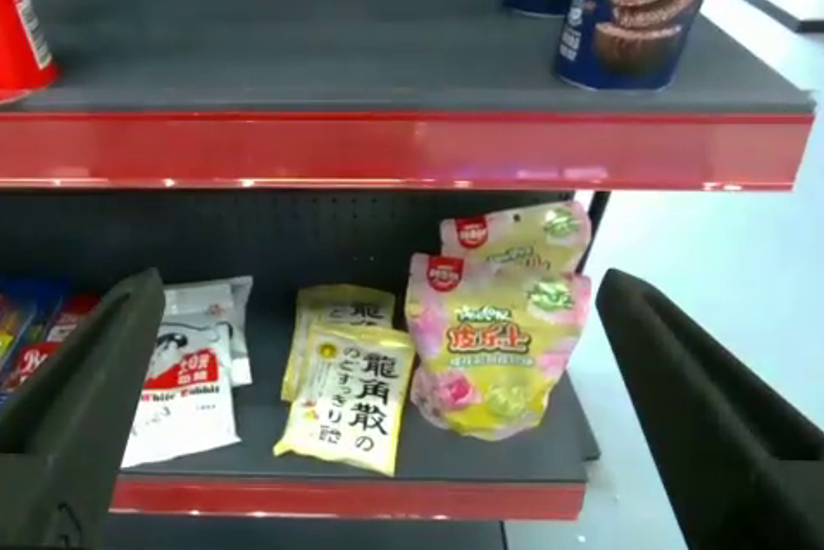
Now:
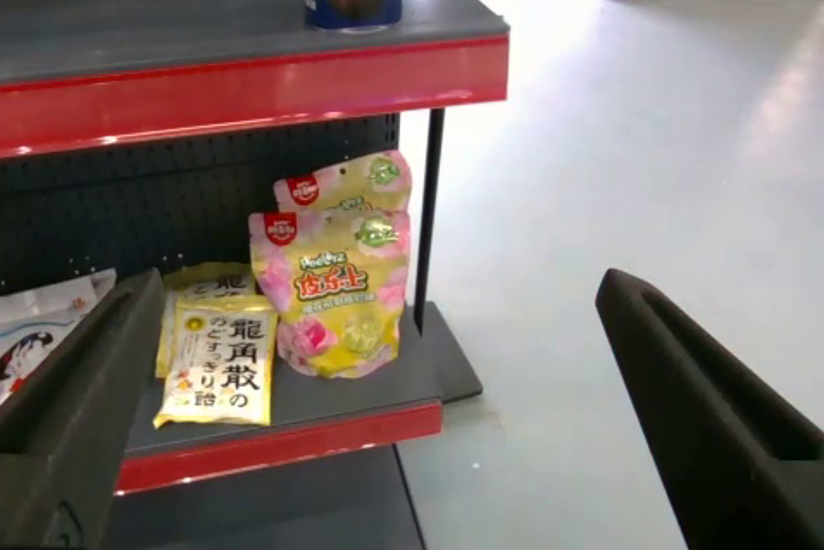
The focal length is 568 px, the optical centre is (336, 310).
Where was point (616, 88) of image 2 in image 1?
hidden
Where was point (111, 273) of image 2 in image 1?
[248, 280]
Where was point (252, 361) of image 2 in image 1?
[383, 402]
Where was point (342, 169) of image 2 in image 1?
[516, 216]
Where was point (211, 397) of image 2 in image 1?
[336, 434]
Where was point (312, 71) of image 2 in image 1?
[561, 134]
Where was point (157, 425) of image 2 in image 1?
[277, 452]
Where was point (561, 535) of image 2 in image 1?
out of view
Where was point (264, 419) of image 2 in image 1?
[388, 468]
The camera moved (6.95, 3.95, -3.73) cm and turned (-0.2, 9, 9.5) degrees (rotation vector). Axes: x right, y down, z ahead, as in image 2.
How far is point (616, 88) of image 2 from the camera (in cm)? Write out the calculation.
In image 1: hidden, so can't triangulate
Estimated depth ~ 224.6 cm
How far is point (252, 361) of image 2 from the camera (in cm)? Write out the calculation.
In image 1: (383, 402)
Lens distortion: small
With the camera's turn undone = (383, 402) rotated by (0.2, -9, -9.5) degrees = (308, 398)
Disparity in x = 308 - 252 = 56 px
Pixels from centre = 308 - 336 = -28 px
Depth = (focal length * move right - pixels from centre * move ahead) / disparity = (568 * 6.95 - (-28) * (-3.73)) / 56 = (3947.6 - 104.44) / 56 = 3843.16 / 56 = 68.6 cm
